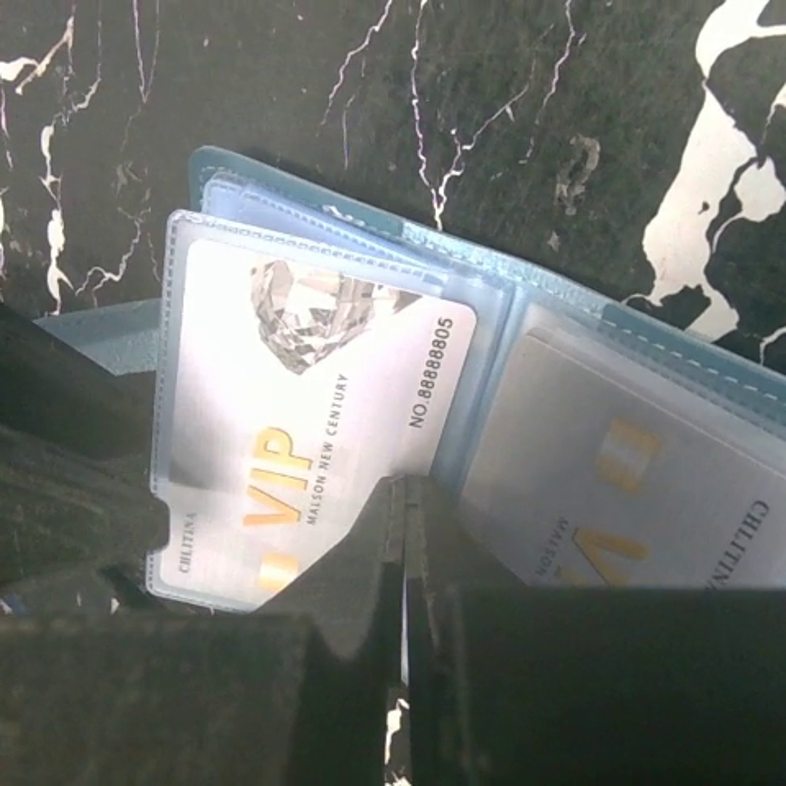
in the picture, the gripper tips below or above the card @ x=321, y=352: below
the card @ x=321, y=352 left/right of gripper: left
